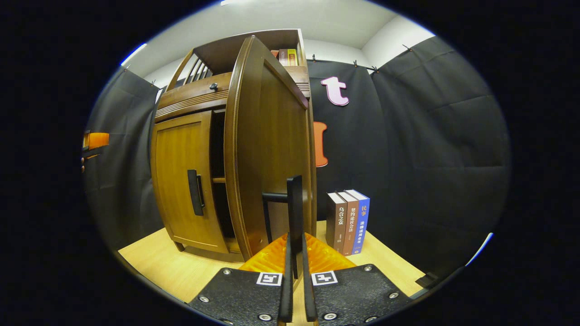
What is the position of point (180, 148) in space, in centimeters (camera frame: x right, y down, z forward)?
(-34.9, -6.4, 35.5)

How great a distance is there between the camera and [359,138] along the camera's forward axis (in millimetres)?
941

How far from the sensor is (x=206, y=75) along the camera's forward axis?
0.690 meters

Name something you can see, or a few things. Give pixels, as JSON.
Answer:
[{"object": "pale wood-grain floor", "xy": [181, 267]}]

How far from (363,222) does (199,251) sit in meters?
0.733

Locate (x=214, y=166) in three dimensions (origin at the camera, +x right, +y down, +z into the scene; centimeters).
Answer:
(-25.3, 0.1, 42.8)

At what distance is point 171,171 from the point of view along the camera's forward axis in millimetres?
357

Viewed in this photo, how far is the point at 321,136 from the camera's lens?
953 mm

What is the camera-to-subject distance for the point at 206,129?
361 millimetres

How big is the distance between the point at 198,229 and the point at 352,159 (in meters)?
0.989

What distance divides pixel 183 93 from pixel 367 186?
3.956 feet

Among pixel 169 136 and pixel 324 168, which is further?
pixel 324 168

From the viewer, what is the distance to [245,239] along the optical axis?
14.1 centimetres

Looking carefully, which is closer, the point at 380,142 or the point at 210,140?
the point at 210,140

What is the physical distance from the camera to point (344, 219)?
44.4 cm

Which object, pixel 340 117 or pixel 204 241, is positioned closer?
pixel 204 241

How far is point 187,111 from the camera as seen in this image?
0.348 m

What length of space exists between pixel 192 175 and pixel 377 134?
1.140 meters
